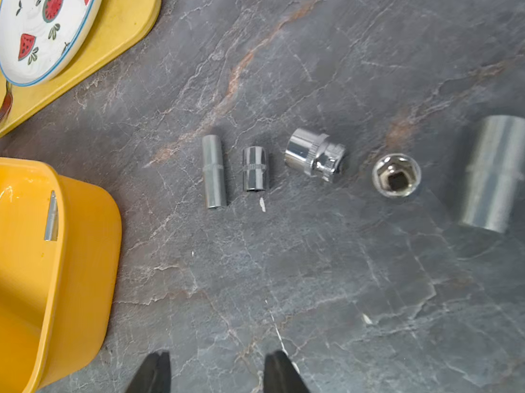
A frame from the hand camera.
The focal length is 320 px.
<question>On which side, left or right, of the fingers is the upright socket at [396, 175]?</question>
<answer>right</answer>
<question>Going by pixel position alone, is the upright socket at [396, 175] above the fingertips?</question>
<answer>yes</answer>
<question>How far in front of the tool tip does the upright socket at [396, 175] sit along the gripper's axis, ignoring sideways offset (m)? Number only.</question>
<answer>0.07</answer>
